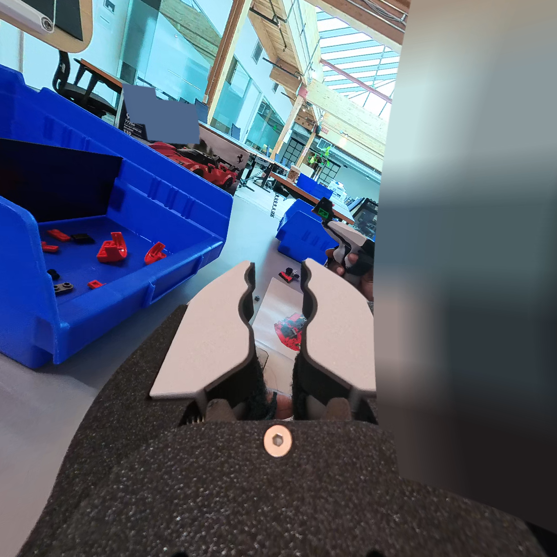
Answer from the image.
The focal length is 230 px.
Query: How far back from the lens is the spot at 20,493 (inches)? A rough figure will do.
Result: 4 in
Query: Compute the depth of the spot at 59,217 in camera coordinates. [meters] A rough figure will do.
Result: 0.24 m
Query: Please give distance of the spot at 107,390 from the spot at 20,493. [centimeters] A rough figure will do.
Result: 9 cm
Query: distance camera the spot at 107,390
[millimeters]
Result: 64 mm
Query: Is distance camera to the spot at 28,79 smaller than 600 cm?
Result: Yes
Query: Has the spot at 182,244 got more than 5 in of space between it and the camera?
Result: Yes
